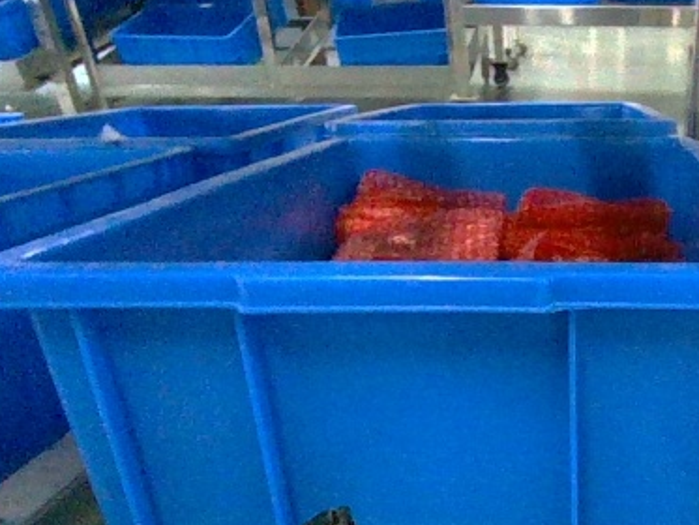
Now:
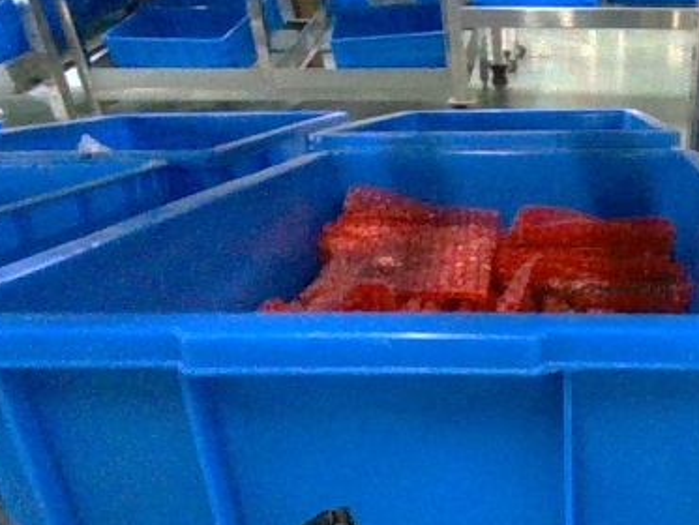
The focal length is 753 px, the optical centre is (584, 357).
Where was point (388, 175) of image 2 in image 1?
[400, 161]
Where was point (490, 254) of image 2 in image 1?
[497, 232]
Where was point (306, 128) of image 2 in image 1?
[318, 119]
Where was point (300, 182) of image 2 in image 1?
[319, 166]
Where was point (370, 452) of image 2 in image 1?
[398, 386]
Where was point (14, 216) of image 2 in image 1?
[56, 193]
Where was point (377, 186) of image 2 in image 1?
[390, 171]
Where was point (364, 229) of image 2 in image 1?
[378, 211]
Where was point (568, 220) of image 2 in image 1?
[571, 201]
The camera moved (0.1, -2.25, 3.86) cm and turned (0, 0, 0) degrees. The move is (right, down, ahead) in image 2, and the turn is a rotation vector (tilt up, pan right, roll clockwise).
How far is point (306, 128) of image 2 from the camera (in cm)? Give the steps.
In image 1: (318, 119)
Lens distortion: small
With the camera's turn undone = (318, 119) rotated by (0, 0, 0) degrees = (318, 119)
Parallax in x = 318 - 306 = 12 px
Pixels from centre = 318 - 584 = -266 px
Depth = (focal length * move right - pixels from centre * move ahead) / parallax = (753 * 0.1 - (-266) * 3.86) / 12 = (75.3 - (-1026.76)) / 12 = 1102.06 / 12 = 91.8 cm
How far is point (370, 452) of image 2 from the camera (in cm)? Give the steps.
In image 1: (398, 386)
Lens distortion: small
With the camera's turn undone = (398, 386) rotated by (0, 0, 0) degrees = (398, 386)
Parallax in y = 386 - 452 = -66 px
Pixels from centre = 386 - 357 = 29 px
Depth = (focal length * move down - pixels from centre * move ahead) / parallax = (753 * (-2.25) - 29 * 3.86) / (-66) = (-1694.25 - 111.94) / (-66) = -1806.19 / (-66) = 27.4 cm
